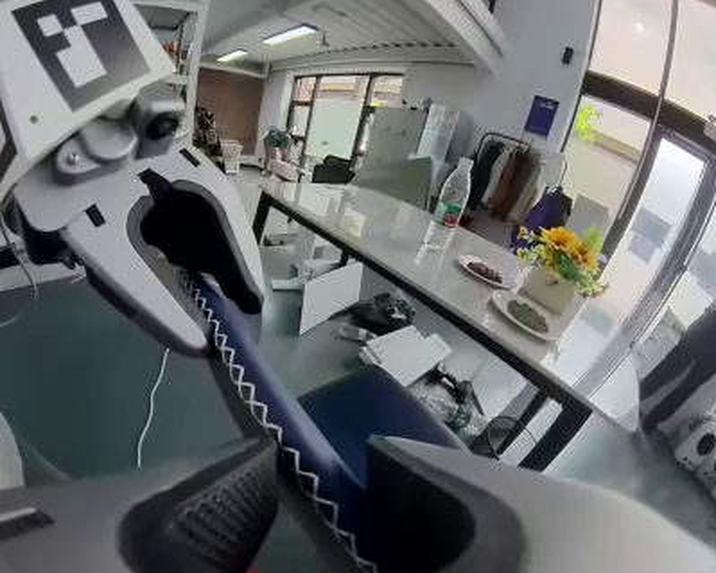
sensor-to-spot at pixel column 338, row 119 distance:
502 centimeters
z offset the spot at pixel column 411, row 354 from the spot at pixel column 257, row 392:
123 centimeters
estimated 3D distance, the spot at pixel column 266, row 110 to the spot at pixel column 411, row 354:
715 centimeters
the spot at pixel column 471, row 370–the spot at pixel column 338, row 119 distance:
530 centimeters
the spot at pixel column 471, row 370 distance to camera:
154 centimeters
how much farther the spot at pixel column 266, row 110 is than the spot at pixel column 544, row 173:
335 centimeters
